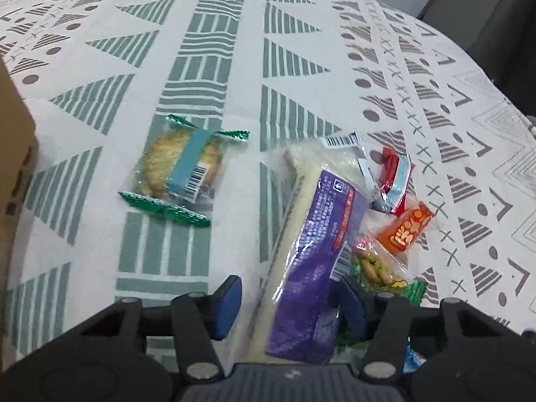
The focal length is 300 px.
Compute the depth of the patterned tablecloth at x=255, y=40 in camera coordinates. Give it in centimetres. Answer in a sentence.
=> The patterned tablecloth at x=255, y=40 has a depth from the camera of 27.7 cm.
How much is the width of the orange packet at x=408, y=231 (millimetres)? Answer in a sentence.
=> The real-world width of the orange packet at x=408, y=231 is close to 21 mm.
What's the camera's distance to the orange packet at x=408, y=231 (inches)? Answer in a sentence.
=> The distance between the lens and the orange packet at x=408, y=231 is 8.1 in.
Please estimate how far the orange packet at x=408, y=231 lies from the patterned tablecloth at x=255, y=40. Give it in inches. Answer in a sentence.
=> Going straight from the orange packet at x=408, y=231 to the patterned tablecloth at x=255, y=40 covers 9.3 in.
